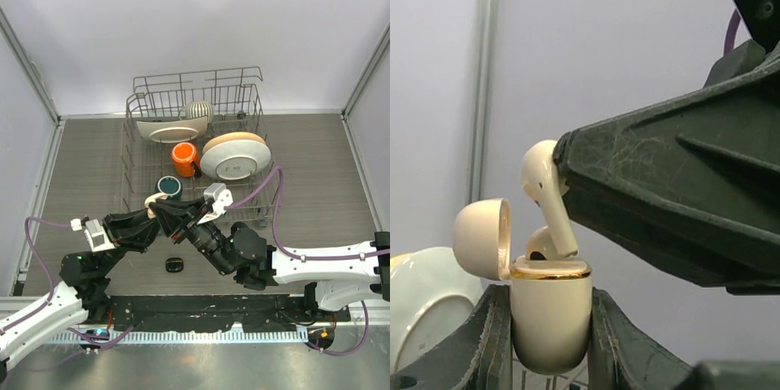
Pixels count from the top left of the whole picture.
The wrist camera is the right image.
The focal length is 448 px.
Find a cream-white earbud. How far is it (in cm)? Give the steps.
Position in the image: (541, 179)
Endpoints: (535, 144), (559, 255)
Size in the image = √((559 − 535)² + (255 − 144)²) = 114 px
Real size ≈ 3.0 cm
Depth = focal length × real size / size in the image = 448 × 3.0 / 114 = 11.8 cm
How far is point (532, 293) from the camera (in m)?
0.112
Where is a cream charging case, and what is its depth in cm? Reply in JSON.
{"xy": [551, 331], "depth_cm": 11.3}
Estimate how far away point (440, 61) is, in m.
0.874
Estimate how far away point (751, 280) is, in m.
0.151
